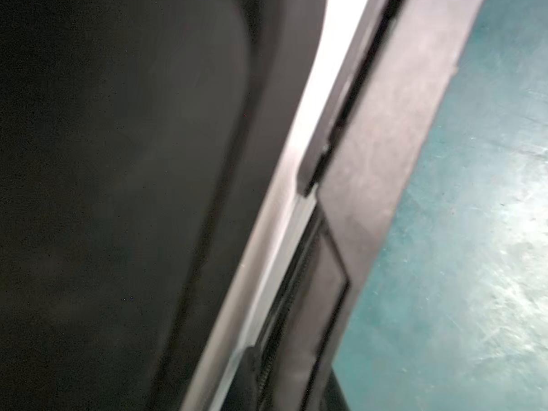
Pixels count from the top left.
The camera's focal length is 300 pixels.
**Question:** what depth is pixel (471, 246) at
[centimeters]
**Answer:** Roughly 19.6 centimeters.

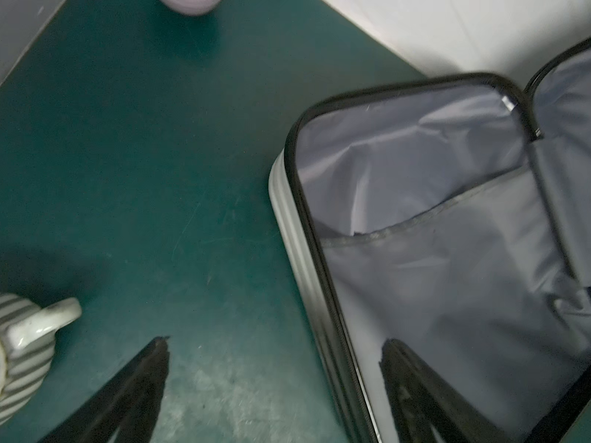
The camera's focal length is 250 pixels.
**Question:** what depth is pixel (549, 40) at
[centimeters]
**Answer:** Roughly 39.3 centimeters.

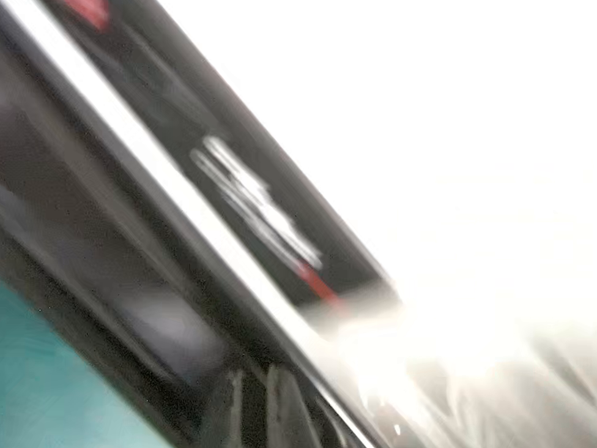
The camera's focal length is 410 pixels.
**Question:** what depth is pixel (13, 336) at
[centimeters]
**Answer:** Roughly 17.4 centimeters.

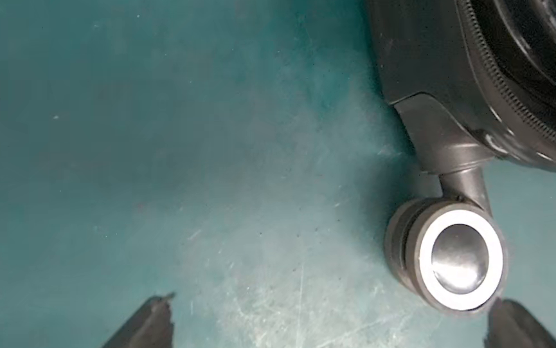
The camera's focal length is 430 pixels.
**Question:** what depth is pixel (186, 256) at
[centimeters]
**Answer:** Roughly 24.1 centimeters.

